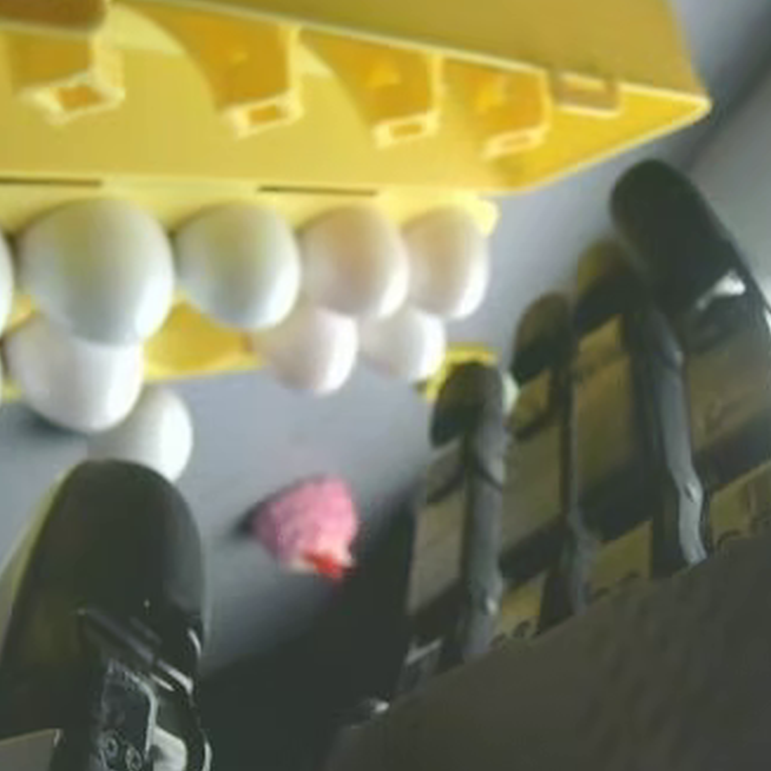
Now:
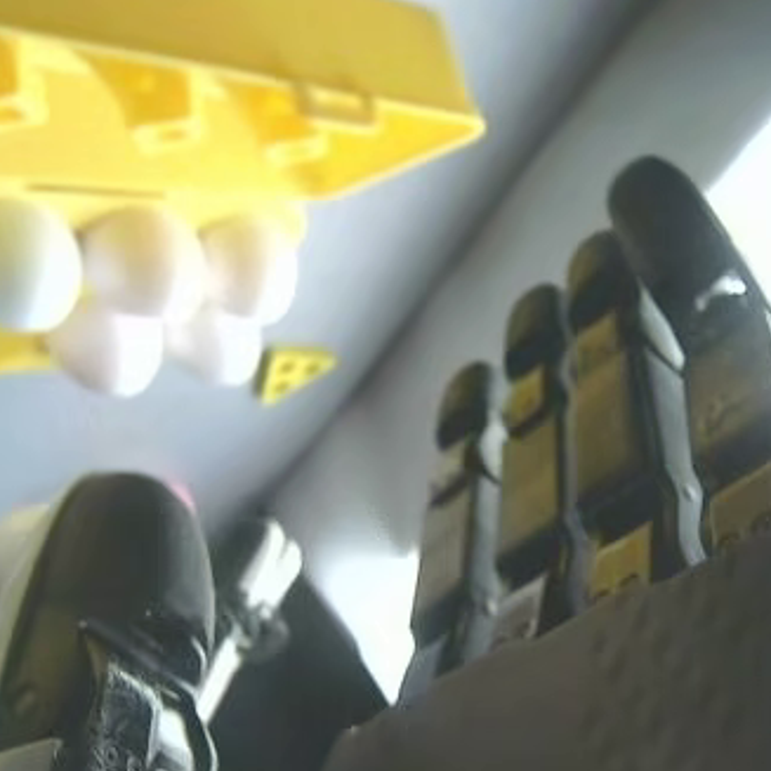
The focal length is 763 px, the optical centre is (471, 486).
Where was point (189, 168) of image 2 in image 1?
[405, 165]
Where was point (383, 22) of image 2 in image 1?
[617, 3]
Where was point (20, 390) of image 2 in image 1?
[210, 389]
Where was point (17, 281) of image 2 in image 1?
[249, 282]
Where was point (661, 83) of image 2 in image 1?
out of view
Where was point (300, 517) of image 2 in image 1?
hidden
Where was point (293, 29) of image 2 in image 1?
[542, 13]
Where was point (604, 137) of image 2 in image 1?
out of view
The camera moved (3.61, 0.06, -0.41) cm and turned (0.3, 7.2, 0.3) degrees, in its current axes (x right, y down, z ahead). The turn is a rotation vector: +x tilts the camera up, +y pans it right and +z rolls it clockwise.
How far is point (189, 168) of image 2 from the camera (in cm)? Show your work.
Match in image 1: (405, 165)
Lens distortion: small
Corrected for the turn = (405, 165) rotated by (-0.3, -7.2, -0.3) degrees = (305, 164)
Disparity in x = 305 − 189 = 116 px
Pixels from centre = 305 − 471 = -166 px
Depth = (focal length × move right − pixels from centre × move ahead) / disparity = (763 × 3.61 − (-166) × (-0.41)) / 116 = (2754.43 − 68.06) / 116 = 2686.37 / 116 = 23.2 cm
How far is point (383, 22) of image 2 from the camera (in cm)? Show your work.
Match in image 1: (617, 3)
Lens distortion: small
Corrected for the turn = (617, 3) rotated by (-0.3, -7.2, -0.3) degrees = (517, 16)
Disparity in x = 517 − 383 = 134 px
Pixels from centre = 517 − 471 = 46 px
Depth = (focal length × move right − pixels from centre × move ahead) / disparity = (763 × 3.61 − 46 × (-0.41)) / 134 = (2754.43 − (-18.86)) / 134 = 2773.29 / 134 = 20.7 cm
